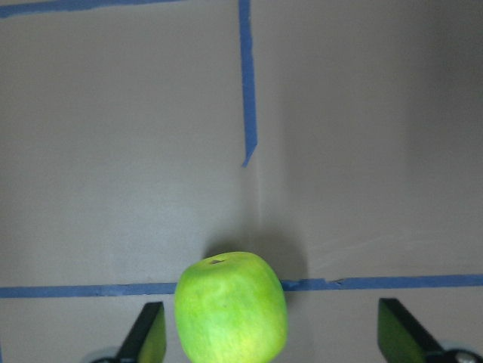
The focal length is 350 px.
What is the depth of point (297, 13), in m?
0.266
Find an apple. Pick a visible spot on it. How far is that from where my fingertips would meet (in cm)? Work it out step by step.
Where the fingertips would meet: pixel (269, 309), depth: about 16.0 cm
Apple: pixel (230, 306), depth: about 23.7 cm
Ahead = object depth - fingertip depth = 23.7 - 16.0 = 7.7 cm
Right of the fingertips: about -2.0 cm
Down from the fingertips: about 2.6 cm
Total distance = sqrt(ahead^2 + right^2 + down^2) = sqrt(7.7^2 + (-2.0)^2 + 2.6^2) = 8.4 cm
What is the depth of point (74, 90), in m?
0.287
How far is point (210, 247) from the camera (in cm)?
29.2
